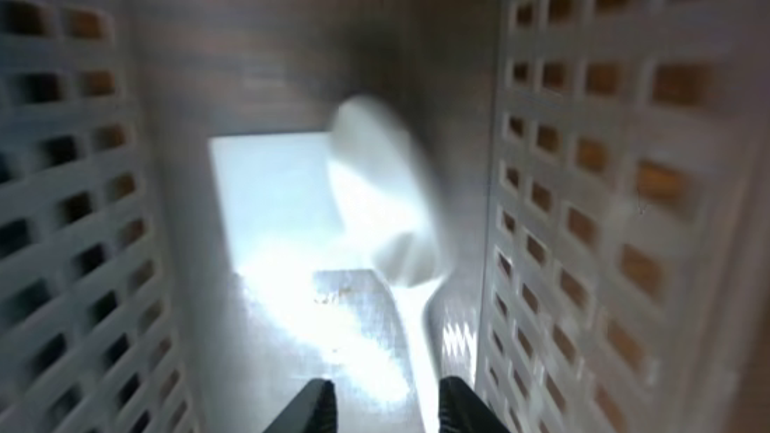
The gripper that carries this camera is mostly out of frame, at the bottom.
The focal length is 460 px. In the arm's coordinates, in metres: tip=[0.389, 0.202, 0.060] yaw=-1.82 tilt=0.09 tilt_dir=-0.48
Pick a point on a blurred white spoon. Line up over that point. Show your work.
Blurred white spoon: pixel (384, 194)
Where the gripper would land: (376, 281)
Offset right in the picture ≈ 0.003 m
Offset up in the picture ≈ 0.032 m
Picture right, in the arm's axes = (cos(yaw), sin(yaw)) = (cos(-1.82), sin(-1.82)) = (-0.247, -0.969)
Picture up, in the arm's axes = (-sin(yaw), cos(yaw)) = (0.969, -0.247)
Move = offset right × picture right + offset up × picture up = 0.003 × (-0.247, -0.969) + 0.032 × (0.969, -0.247) = (0.030, -0.011) m
Target = tip + move = (0.389, 0.202) + (0.030, -0.011) = (0.419, 0.191) m
Length of the move = √(0.030² + (-0.011)²) = 0.032 m
Lined up before the move (within 0.02 m)? 0.032 ≥ 0.02, so no
